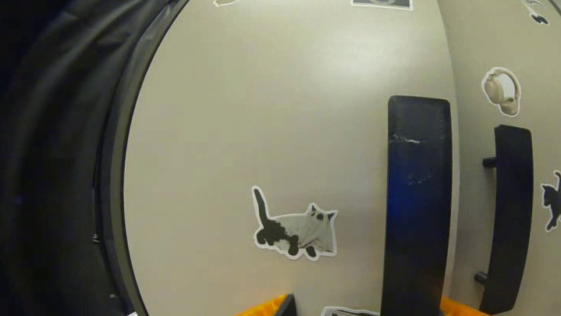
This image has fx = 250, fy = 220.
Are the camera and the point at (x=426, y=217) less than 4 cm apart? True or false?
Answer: False
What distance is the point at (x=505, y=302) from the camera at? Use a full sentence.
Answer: From the viewpoint of this photo, the point at (x=505, y=302) is 8.4 cm away.
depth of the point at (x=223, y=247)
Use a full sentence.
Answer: The camera sees the point at (x=223, y=247) at a depth of 15.4 cm.
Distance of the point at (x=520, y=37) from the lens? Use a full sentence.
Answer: By my estimate, the point at (x=520, y=37) is 13.2 cm from the camera.
